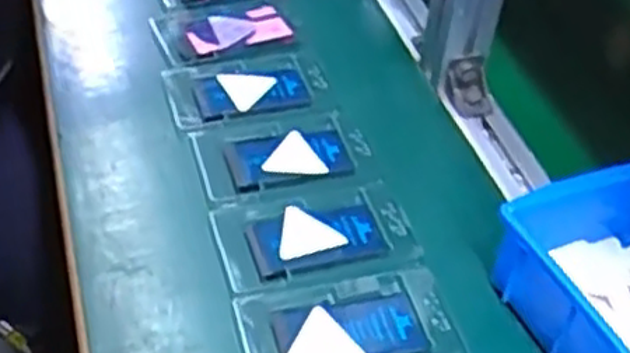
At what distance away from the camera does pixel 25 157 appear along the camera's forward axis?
0.91 meters

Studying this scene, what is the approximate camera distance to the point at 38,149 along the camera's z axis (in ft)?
3.03

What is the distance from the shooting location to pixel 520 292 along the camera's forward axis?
525mm

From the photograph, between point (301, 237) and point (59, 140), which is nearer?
point (301, 237)

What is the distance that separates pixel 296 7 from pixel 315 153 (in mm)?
178

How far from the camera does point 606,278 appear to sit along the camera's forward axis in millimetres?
547

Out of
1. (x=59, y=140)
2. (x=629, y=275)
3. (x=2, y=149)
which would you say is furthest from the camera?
(x=2, y=149)

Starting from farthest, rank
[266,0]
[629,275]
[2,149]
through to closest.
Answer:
[2,149] → [266,0] → [629,275]

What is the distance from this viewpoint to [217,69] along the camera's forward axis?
69.4cm

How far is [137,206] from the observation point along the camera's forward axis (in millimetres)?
594

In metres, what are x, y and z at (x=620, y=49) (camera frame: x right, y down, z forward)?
(0.481, -0.200, 1.407)

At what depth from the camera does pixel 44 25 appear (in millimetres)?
734

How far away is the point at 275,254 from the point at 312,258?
24 mm

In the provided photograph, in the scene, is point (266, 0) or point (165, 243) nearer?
point (165, 243)

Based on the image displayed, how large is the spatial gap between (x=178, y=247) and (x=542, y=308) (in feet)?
0.75

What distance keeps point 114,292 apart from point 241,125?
0.542 feet

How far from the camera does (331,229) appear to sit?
22.76 inches

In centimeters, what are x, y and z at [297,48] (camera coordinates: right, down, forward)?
(-1.4, -10.3, 71.3)

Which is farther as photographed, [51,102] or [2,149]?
[2,149]

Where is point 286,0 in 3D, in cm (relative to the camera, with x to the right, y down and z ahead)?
(-2.5, -15.2, 76.1)

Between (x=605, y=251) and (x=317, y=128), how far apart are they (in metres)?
0.22

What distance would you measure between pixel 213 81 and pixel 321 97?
0.08 metres

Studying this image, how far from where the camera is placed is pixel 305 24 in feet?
2.40
